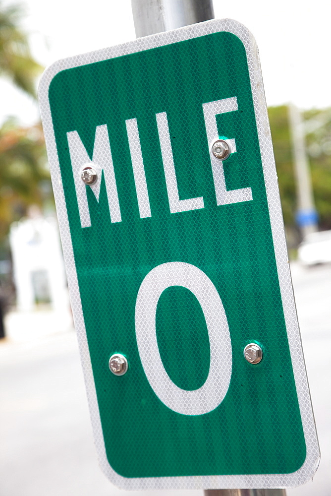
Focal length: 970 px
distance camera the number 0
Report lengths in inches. 37.9 inches.
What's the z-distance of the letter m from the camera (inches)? 39.2 inches.
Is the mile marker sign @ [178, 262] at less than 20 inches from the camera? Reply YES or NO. NO.
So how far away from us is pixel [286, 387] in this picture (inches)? 36.8 inches.
